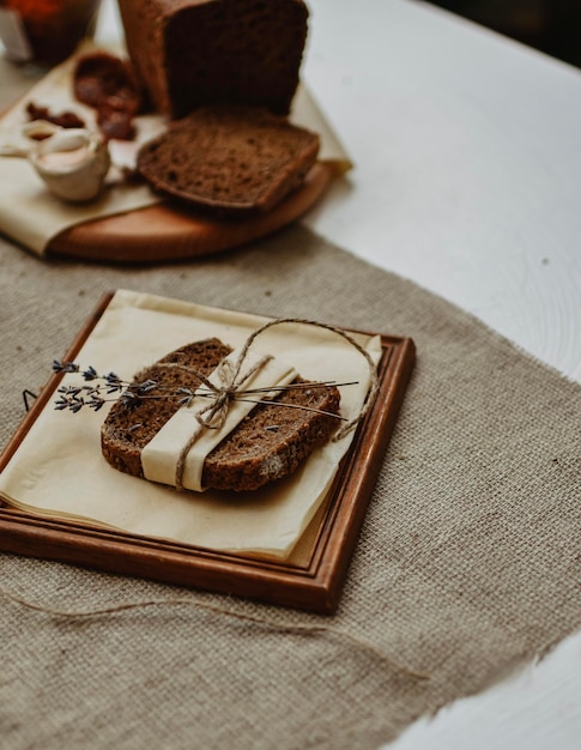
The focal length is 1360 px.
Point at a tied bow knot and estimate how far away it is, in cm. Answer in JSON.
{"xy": [225, 391], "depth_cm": 65.6}
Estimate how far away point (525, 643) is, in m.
0.60
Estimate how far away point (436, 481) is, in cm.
67.1
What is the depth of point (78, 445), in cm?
66.9
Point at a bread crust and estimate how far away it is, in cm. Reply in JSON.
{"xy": [244, 445], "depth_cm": 64.1}
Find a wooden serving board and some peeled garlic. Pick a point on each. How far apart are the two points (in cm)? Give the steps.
Wooden serving board: at (181, 229), depth: about 82.5 cm
Peeled garlic: at (71, 163), depth: about 82.8 cm
Offset across the image: about 7.8 cm
Depth offset = 82.8 - 82.5 = 0.3 cm
Distance = sqrt(offset across the image^2 + depth offset^2) = sqrt(7.8^2 + 0.3^2) = 7.8 cm
